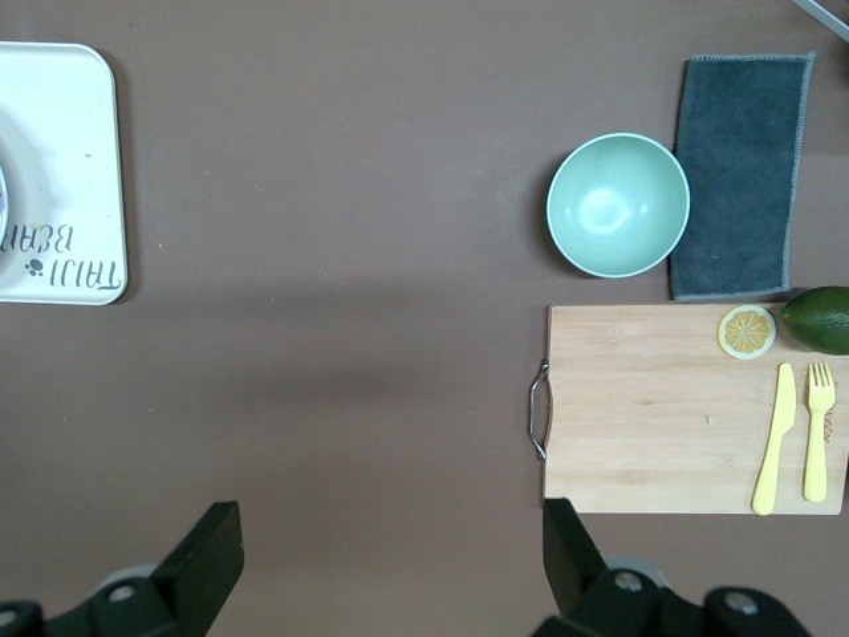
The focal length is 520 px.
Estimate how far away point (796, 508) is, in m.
0.563
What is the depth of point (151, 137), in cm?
53.4
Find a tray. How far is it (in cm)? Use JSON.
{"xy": [63, 246], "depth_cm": 55.4}
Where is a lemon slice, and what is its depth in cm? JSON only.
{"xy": [747, 325], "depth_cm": 53.2}
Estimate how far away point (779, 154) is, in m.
0.510
